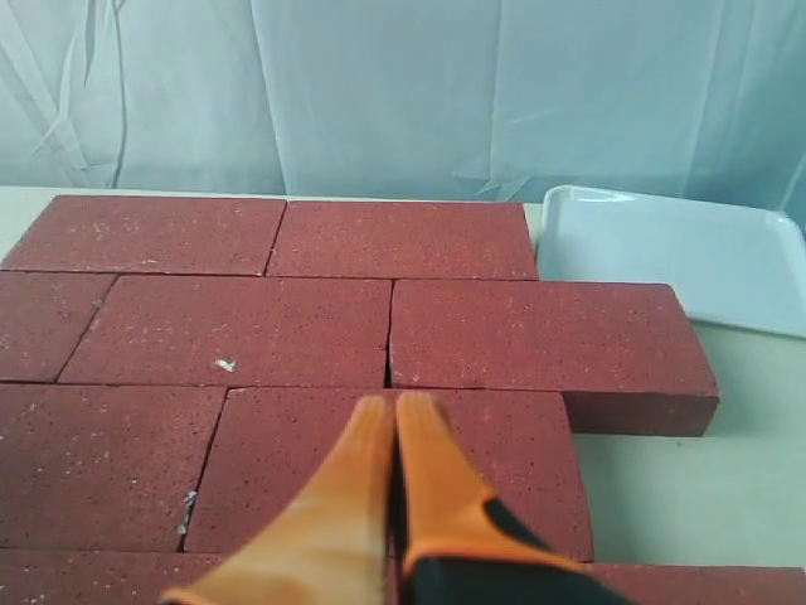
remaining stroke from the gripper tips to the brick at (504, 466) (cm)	22.7
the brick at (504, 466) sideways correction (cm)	right: 6.9
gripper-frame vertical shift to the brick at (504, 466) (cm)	down: 18.0
